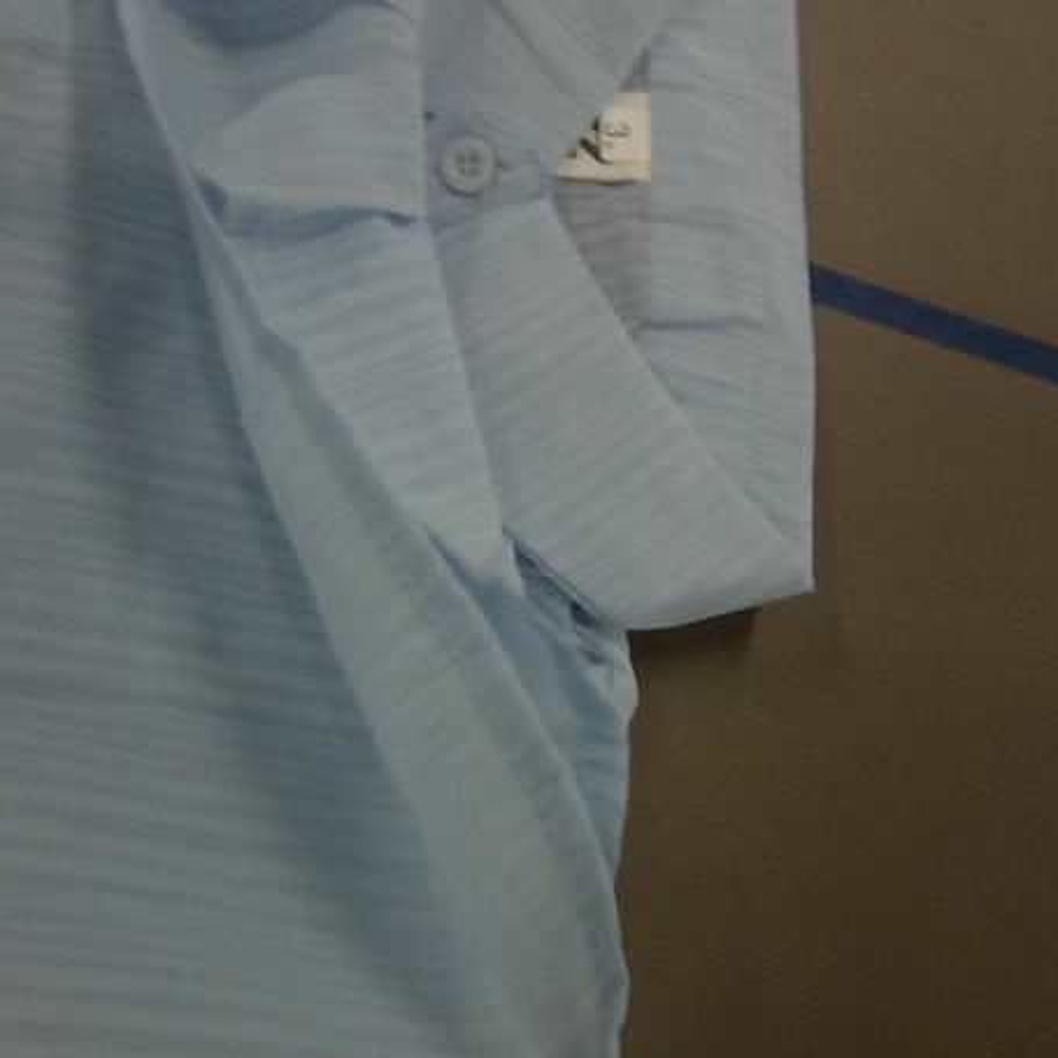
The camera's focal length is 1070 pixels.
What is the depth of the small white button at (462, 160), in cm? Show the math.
Physical size ≈ 1.2 cm
Edges: (447, 145), (487, 184)
Size in the image = √((487 - 447)² + (184 - 145)²) = 56 px
Depth = focal length × physical size / size in the image = 1070 × 1.2 / 56 = 22.9 cm
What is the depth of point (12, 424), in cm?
19.9
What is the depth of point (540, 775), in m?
0.177
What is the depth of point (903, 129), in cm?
27.6
